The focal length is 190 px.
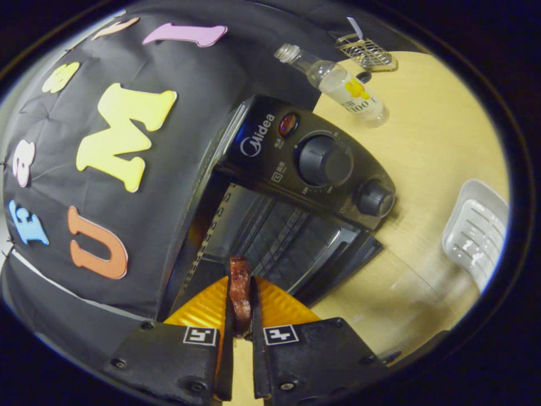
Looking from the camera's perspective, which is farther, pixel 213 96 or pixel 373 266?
pixel 213 96

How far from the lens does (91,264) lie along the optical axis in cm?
42.1

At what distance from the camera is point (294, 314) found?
8.4 centimetres

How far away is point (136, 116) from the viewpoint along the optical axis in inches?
13.92

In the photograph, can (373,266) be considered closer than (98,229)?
Yes

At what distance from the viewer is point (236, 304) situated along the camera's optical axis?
0.094 m

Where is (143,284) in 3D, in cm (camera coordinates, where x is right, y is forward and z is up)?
(-49.4, 52.1, -37.7)

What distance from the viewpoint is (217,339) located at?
0.056 m

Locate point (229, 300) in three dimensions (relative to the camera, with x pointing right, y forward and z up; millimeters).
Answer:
(-23, 98, -70)

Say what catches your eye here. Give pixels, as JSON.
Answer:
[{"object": "electric oven", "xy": [270, 225]}]

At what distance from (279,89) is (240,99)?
0.403 feet

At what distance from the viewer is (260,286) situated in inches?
4.62

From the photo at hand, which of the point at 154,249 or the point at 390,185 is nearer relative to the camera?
the point at 390,185

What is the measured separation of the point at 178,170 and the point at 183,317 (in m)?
0.462

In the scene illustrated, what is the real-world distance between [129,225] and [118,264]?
223 millimetres

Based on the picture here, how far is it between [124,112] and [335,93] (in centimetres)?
54.5

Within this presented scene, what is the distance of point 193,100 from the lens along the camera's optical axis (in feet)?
1.269

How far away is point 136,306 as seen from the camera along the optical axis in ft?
1.778
